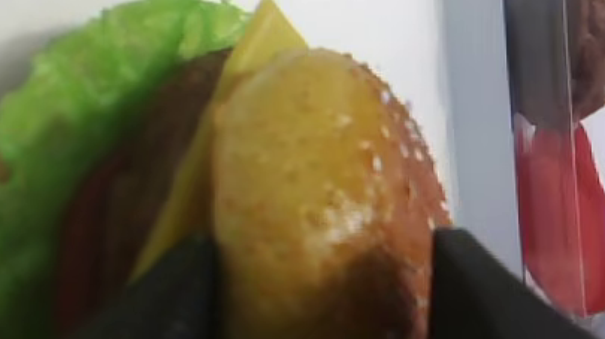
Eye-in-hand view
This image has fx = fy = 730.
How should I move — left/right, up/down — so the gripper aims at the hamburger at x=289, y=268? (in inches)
Left: 0.2 inches / up: 0.6 inches.
